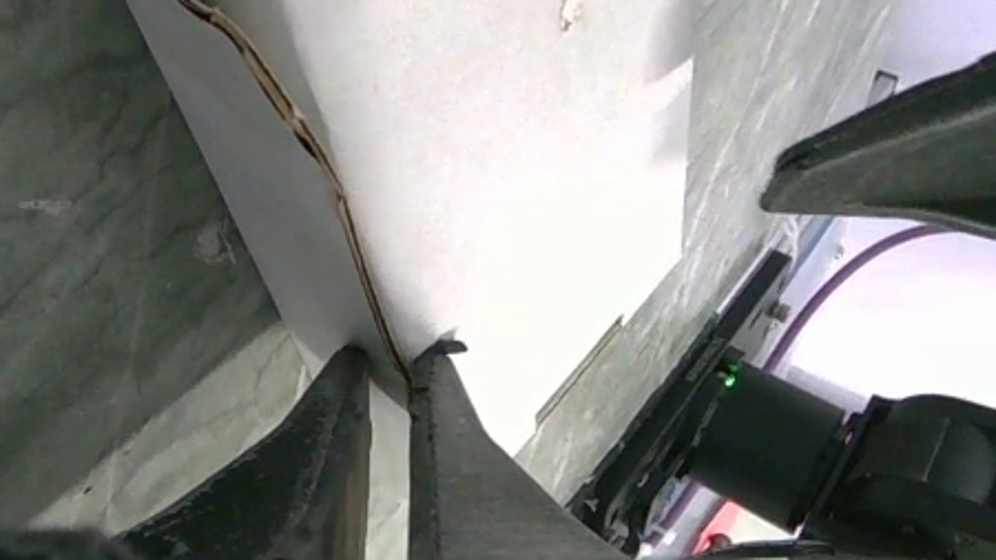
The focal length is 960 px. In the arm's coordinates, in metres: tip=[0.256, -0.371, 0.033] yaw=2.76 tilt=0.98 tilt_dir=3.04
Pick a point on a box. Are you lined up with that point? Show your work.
Box: at (494, 52)
Going straight down, the gripper lands at: (291, 315)
Gap right in the picture ≈ 0.009 m
Gap up in the picture ≈ 0.053 m
Picture right, in the arm's axes = (cos(yaw), sin(yaw)) = (cos(2.76), sin(2.76)) = (-0.928, 0.372)
Picture up, in the arm's axes = (-sin(yaw), cos(yaw)) = (-0.372, -0.928)
Move = gap right * picture right + gap up * picture up = 0.009 * (-0.928, 0.372) + 0.053 * (-0.372, -0.928) = (-0.028, -0.046) m
New position = tip + move = (0.256, -0.371) + (-0.028, -0.046) = (0.228, -0.417) m
Distance to move = sqrt((-0.028)^2 + (-0.046)^2) = 0.054 m
Lined up (within 0.02 m)? 0.054 >= 0.02, so no
